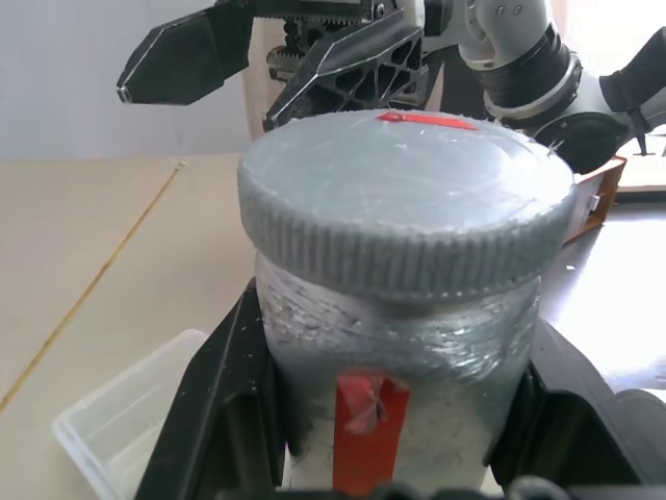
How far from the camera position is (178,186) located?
0.534m

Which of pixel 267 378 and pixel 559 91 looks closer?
pixel 267 378

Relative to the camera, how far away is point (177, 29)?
141 millimetres

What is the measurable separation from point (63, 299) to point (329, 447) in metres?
0.366

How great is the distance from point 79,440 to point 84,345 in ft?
0.345

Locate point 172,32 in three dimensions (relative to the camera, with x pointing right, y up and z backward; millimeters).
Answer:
(-56, 77, -140)

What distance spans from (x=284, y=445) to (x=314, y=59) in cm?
8.8

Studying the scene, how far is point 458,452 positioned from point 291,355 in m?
0.031

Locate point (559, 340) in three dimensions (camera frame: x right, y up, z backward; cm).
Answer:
(3.9, -1.5, -7.0)

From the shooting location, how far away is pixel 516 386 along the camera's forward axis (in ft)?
0.211

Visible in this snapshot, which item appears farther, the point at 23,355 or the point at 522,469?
the point at 23,355

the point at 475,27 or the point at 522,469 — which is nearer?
the point at 522,469

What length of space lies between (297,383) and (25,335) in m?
0.347

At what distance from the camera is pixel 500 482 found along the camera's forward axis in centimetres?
7.0

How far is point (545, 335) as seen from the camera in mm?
70

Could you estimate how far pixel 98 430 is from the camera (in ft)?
0.767

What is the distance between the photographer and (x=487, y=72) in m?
0.263

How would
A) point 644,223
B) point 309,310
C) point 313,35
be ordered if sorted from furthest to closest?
point 644,223, point 313,35, point 309,310

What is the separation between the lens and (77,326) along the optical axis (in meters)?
0.322

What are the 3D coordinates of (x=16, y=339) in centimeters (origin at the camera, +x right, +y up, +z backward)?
(-24.6, -6.7, -31.1)

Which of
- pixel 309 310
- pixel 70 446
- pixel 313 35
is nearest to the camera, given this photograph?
pixel 309 310

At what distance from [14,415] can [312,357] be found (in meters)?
0.291

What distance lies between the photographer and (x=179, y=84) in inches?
5.89
